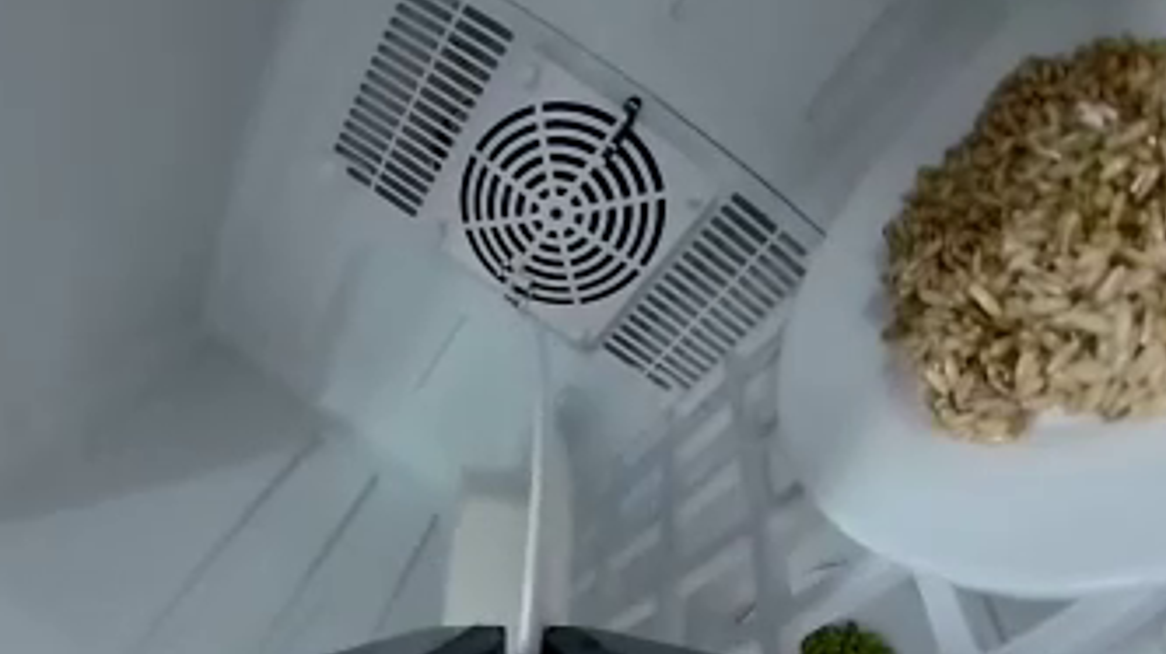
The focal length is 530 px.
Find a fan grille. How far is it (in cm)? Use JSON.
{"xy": [561, 197], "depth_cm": 19.4}
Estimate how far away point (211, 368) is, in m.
0.264
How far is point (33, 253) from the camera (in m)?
0.136
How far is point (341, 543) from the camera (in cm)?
24.8
